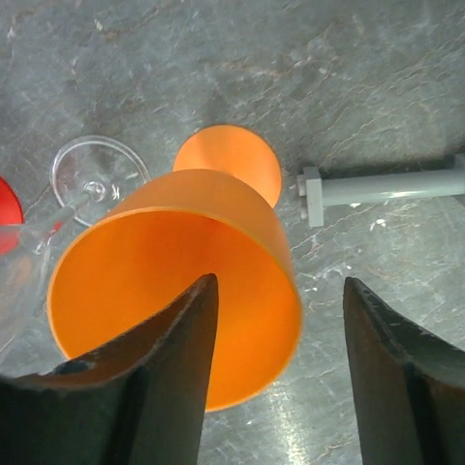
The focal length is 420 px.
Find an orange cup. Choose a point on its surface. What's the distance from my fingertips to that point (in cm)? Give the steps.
Where the fingertips would meet: pixel (283, 286), depth ≈ 14.9 cm
Orange cup: pixel (195, 227), depth ≈ 21.0 cm
Ahead = object depth − fingertip depth = 21.0 − 14.9 = 6.1 cm
Right of the fingertips ≈ -4.5 cm
Down from the fingertips ≈ -2.2 cm
Total distance = √(ahead² + right² + down²) = √(6.1² + (-4.5)² + (-2.2)²) = 7.9 cm
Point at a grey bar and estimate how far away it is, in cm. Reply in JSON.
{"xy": [383, 188], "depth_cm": 27.0}
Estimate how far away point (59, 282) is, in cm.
13.4
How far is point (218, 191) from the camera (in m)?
0.150
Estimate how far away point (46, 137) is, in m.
0.275
